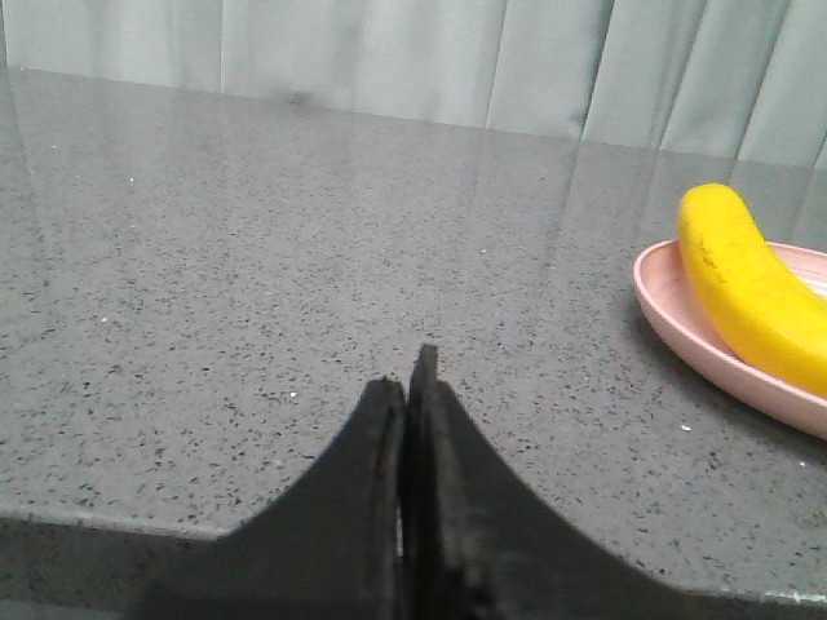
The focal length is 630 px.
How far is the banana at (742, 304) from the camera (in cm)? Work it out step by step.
Real size ~ 4.4 cm
Opposite edges: (716, 327), (787, 269)
Apparent size = sqrt((787 - 716)**2 + (327 - 269)**2) = 92 px
Depth = focal length * real size / apparent size = 630 * 4.4 / 92 = 30.1 cm
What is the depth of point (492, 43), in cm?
71.4
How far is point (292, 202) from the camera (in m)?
0.452
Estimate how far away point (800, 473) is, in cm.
24.1
